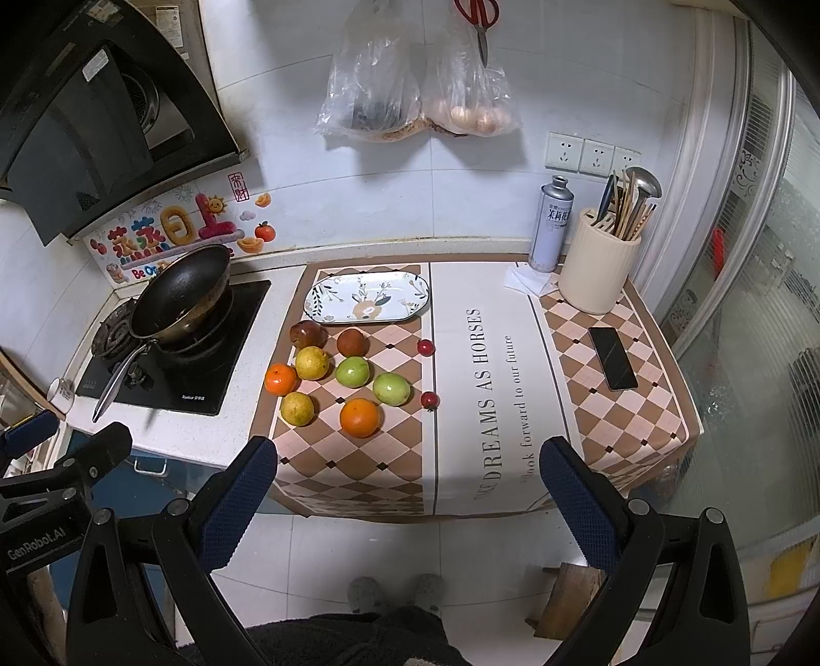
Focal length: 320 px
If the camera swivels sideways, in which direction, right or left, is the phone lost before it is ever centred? left
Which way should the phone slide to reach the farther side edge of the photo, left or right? left
